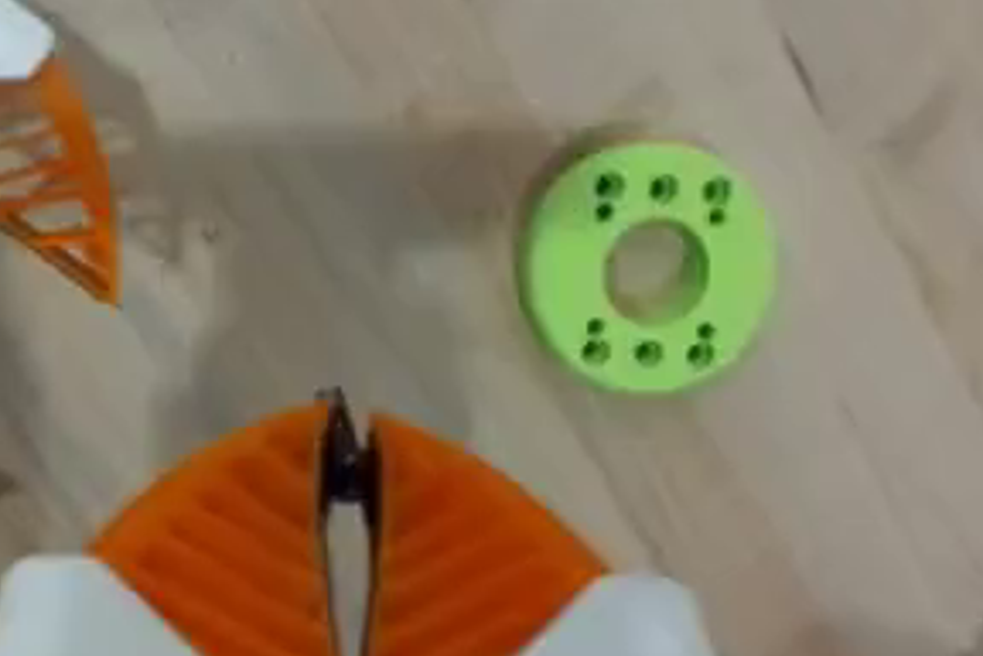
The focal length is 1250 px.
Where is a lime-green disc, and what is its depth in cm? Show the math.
Position in the image: (653, 350)
Edge pixels: (520, 268), (773, 268)
Size in pixels = 773 - 520 = 253 px
True size ≈ 9.3 cm
Distance = focal length × true size / size in pixels = 1250 × 9.3 / 253 = 45.9 cm
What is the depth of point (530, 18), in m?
0.441
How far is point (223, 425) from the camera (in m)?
0.458
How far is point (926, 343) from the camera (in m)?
0.485
